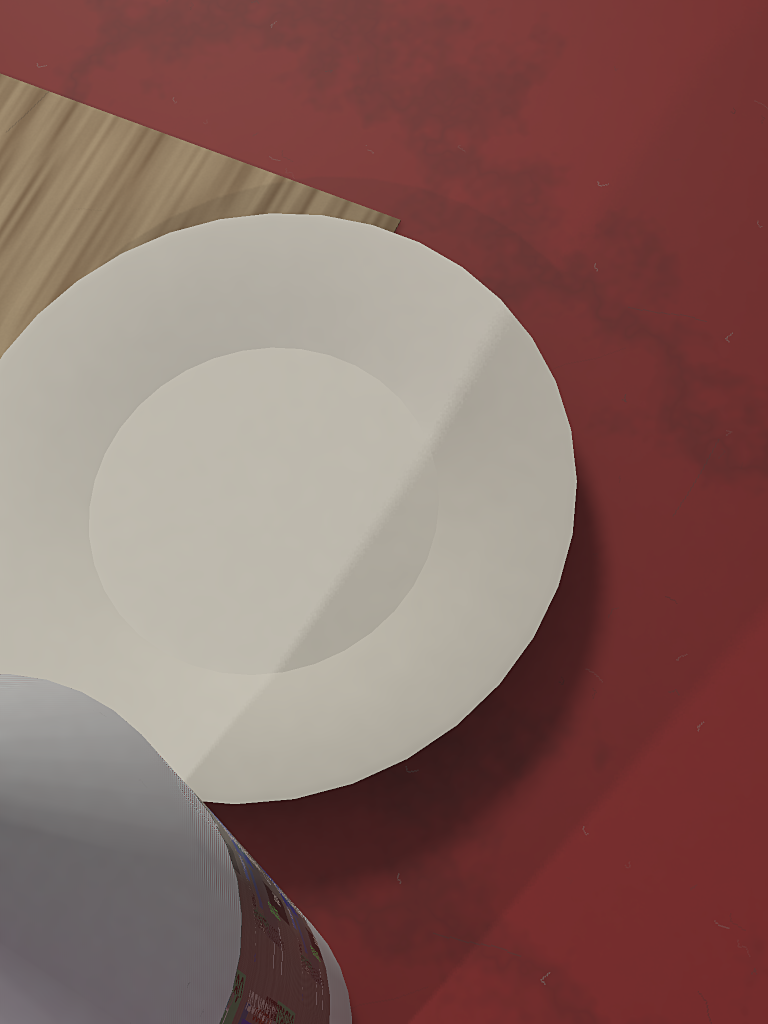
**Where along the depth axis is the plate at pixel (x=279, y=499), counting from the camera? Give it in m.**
0.502 m

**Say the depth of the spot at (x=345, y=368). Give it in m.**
0.516 m

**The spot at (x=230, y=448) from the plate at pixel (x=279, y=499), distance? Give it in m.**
0.023 m

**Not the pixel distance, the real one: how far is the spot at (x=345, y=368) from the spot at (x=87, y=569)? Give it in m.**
0.096 m

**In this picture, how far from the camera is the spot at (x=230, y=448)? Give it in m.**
0.511 m

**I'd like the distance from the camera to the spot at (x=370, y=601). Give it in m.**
0.487 m

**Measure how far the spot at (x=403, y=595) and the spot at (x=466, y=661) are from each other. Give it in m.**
0.031 m

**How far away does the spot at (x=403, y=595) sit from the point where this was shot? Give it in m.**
0.487 m

